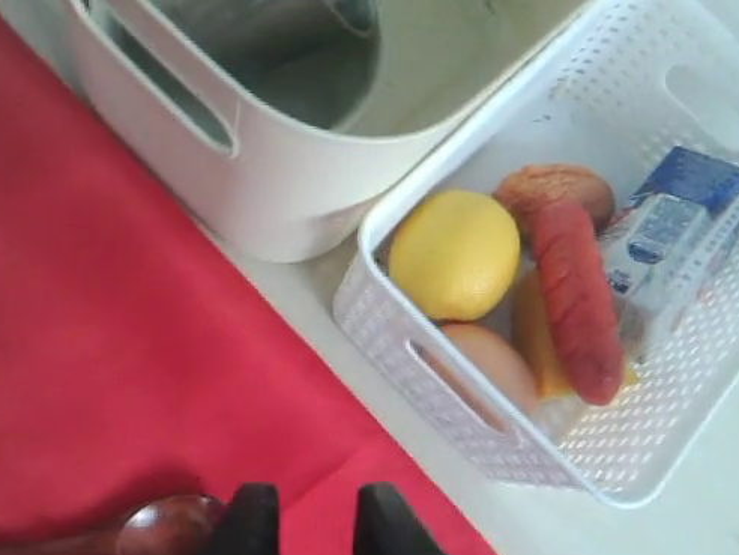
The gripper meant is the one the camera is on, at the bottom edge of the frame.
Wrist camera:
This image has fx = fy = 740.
Depth-wise, along the approach, the small milk carton at (670, 226) lies in front of the fingers by 24 cm.
With respect to the gripper tips, the lateral displacement of the lemon at (452, 253) is 6 cm to the right.
The lateral move that lines the hand up with the cloth at (18, 301) is 13 cm to the left.
With respect to the gripper tips, the lateral displacement of the sausage at (576, 301) is 11 cm to the right.
